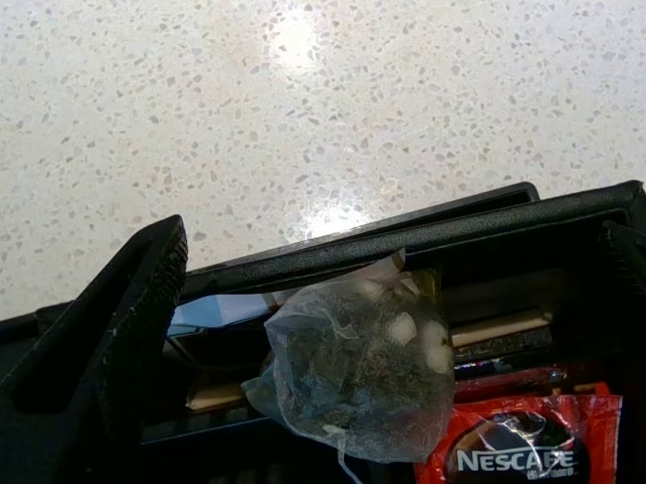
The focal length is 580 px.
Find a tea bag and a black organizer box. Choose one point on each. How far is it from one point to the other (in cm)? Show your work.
Tea bag: at (356, 381), depth ~ 13.2 cm
Black organizer box: at (576, 216), depth ~ 14.6 cm
Gap across the image ~ 6.8 cm
Depth gap = 14.6 - 13.2 = 1.4 cm
Straight-line distance = sqrt(gap across the image**2 + depth gap**2) = sqrt(6.8**2 + 1.4**2) = 6.9 cm
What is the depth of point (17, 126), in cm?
26.0
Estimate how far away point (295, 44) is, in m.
0.26
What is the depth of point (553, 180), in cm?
25.5
